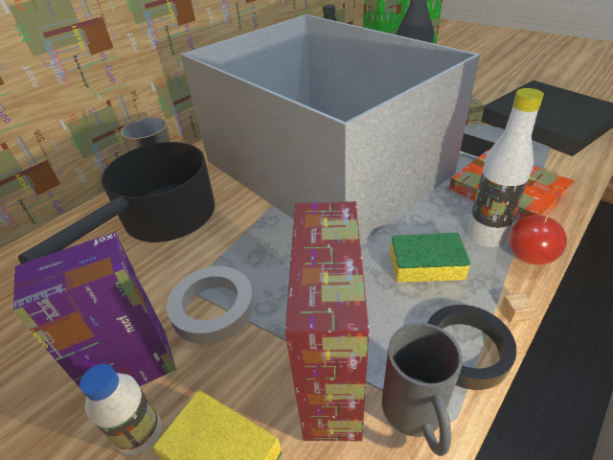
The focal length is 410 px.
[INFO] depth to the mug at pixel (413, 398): 15in
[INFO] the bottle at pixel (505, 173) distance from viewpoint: 21in
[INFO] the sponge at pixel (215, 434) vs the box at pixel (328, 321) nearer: the box
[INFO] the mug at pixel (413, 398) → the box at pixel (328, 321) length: 6in
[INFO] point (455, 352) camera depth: 15in
